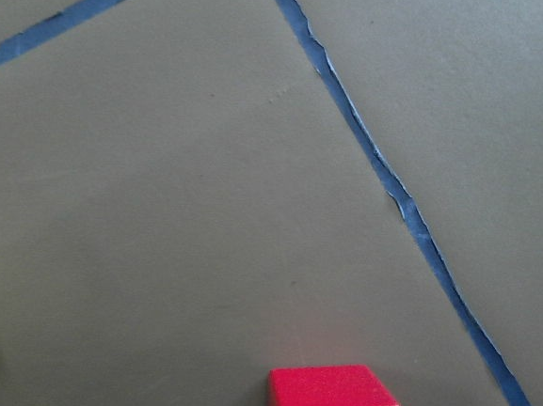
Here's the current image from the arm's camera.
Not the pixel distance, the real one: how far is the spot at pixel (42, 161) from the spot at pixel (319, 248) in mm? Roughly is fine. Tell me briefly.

~134 mm

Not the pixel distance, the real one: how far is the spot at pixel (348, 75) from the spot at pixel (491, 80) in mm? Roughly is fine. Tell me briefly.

approx 73 mm

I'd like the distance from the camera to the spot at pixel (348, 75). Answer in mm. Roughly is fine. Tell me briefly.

Around 215 mm.

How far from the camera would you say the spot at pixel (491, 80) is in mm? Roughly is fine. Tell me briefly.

220 mm, roughly.

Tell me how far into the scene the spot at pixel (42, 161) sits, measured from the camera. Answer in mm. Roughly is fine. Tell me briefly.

202 mm, roughly.

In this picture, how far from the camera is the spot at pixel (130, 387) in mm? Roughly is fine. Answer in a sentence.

I'd say 201 mm.

